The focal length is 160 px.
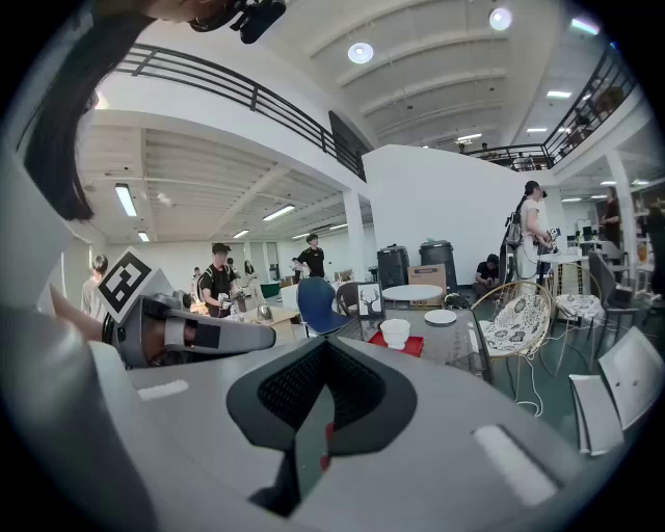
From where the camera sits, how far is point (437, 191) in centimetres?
271.2

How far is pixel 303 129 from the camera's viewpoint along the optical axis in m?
2.19

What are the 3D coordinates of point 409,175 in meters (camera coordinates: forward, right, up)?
(3.036, 1.761, 1.956)

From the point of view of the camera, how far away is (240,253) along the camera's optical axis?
5.33m

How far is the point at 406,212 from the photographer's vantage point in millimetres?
3168

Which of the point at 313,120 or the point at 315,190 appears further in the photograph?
the point at 315,190

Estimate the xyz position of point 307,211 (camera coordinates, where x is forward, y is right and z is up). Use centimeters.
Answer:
(440.5, -69.8, 148.1)

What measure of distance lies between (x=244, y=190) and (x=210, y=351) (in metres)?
3.42

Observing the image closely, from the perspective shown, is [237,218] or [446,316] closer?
[446,316]

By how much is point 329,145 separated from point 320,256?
7.585 feet

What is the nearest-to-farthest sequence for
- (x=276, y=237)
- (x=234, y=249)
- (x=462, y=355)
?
(x=462, y=355)
(x=234, y=249)
(x=276, y=237)

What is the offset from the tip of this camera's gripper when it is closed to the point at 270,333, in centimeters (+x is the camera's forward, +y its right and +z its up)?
(0.6, -4.0, -0.2)

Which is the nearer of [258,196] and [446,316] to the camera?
[446,316]

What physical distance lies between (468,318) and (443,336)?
0.20 metres

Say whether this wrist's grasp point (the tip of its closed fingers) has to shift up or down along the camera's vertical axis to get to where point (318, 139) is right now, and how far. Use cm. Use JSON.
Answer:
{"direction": "up", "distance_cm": 235.0}

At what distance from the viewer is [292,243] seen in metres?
6.40

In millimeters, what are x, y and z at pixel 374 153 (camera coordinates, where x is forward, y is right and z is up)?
(3517, 1125, 2831)

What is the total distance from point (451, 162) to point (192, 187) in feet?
16.55

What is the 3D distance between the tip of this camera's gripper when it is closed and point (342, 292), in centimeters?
161.8

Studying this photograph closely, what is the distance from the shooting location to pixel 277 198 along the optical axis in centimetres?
328.4

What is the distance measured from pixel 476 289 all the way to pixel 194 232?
7.32 metres

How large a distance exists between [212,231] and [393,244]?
5.21m

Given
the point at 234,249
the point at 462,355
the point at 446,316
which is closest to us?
the point at 462,355

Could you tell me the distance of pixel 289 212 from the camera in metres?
4.66

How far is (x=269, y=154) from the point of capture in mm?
1661

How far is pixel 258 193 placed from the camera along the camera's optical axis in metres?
2.70

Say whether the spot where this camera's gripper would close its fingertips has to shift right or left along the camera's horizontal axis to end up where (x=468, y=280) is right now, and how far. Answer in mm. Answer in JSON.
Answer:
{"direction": "right", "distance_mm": 2625}
